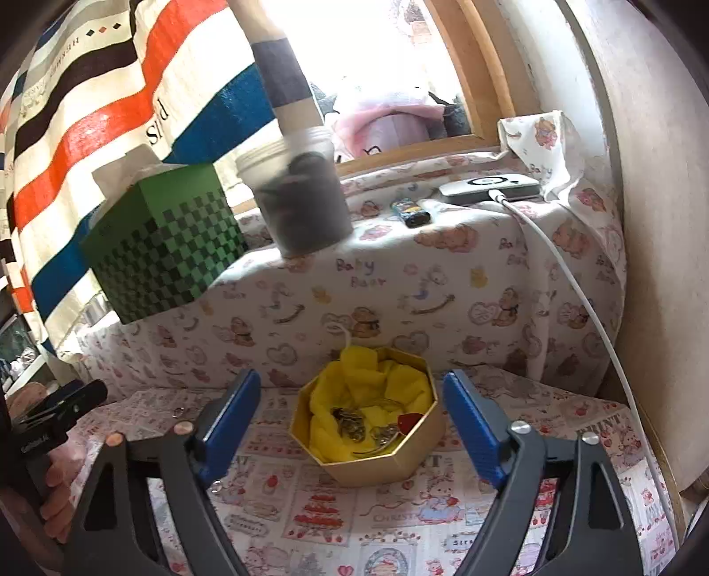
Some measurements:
1. Roughly how much farther back than pixel 358,475 is pixel 352,397?
1. 4.3 cm
2. 8.0 cm
2. 8.0 cm
2. does the camera sit more than 60 cm from pixel 250,360
1. Yes
2. No
2. No
3. Compute the depth of pixel 473,207 in camera coordinates.
1. 20.0 cm
2. 31.4 cm
1. 20.0 cm
4. Tell which is farther away: pixel 444,163 or pixel 134,269.
1. pixel 444,163
2. pixel 134,269
1. pixel 444,163
5. Depth reading at pixel 367,532?
1. 13.3 cm
2. 19.9 cm
1. 13.3 cm
6. I'm wondering how far pixel 250,360 is from pixel 473,207.
1. 19.0 cm
2. 40.2 cm
3. 27.6 cm
4. 13.1 cm
3. 27.6 cm
